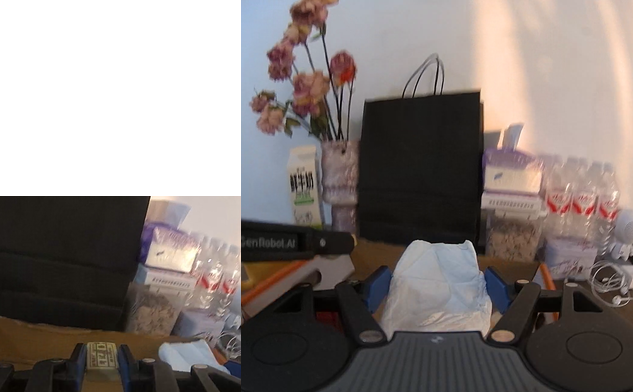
quick check: the surface at column 180, row 324 or the cardboard box located at column 40, row 343 closer to cam?

The cardboard box located at column 40, row 343.

Which is farther out, the surface at column 219, row 276 or the surface at column 49, row 345?

The surface at column 219, row 276.

The surface at column 240, row 200 vs the surface at column 168, row 231, which is nearer the lens?

The surface at column 168, row 231.

How far into the scene is the surface at column 131, row 246, counting from the camera?

39.9 cm.

